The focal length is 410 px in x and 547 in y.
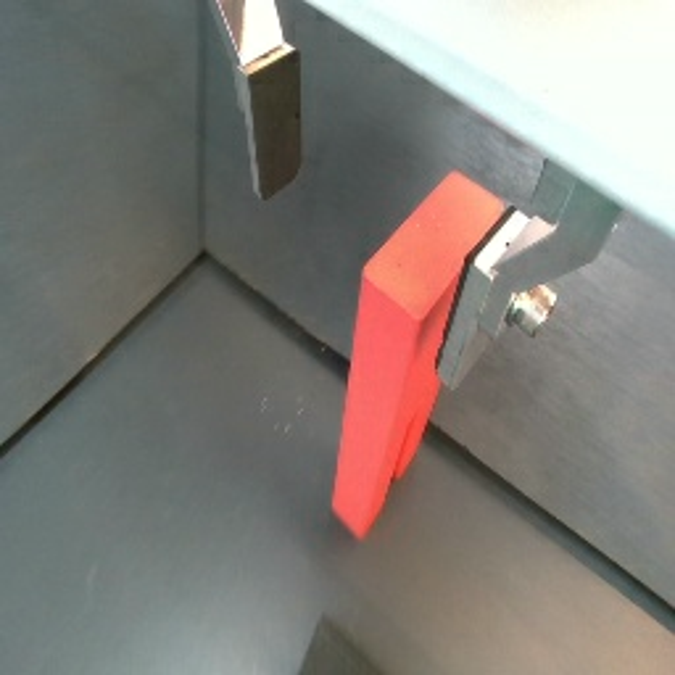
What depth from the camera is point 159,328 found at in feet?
1.019

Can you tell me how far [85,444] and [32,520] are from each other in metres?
0.041

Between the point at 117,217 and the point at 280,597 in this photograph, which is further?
the point at 117,217

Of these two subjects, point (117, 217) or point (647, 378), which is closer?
point (647, 378)

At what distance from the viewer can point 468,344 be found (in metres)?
0.121

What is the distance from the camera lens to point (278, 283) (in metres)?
0.315

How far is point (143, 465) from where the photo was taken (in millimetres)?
258

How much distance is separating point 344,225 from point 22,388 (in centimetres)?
22.4

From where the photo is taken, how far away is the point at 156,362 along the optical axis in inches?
11.64

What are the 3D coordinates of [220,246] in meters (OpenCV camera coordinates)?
(-0.089, -0.057, 0.336)

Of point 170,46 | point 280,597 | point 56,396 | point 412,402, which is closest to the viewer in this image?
point 412,402

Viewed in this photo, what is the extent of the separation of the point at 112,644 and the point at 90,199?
0.699 feet

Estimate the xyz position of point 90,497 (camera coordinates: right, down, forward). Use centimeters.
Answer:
(-14.4, 7.1, 24.7)

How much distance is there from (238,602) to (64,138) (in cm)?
25.2

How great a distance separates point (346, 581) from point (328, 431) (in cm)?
7.3

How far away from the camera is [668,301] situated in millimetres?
228

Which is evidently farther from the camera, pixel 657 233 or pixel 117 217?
pixel 117 217

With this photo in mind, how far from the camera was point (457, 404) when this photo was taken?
267 millimetres

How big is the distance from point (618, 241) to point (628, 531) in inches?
4.94

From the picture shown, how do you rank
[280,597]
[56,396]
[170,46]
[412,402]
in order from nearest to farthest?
1. [412,402]
2. [280,597]
3. [56,396]
4. [170,46]

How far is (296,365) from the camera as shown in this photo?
303mm

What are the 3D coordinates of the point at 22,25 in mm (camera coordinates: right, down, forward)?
(-197, -151, 263)

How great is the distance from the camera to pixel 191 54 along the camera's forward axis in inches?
13.30
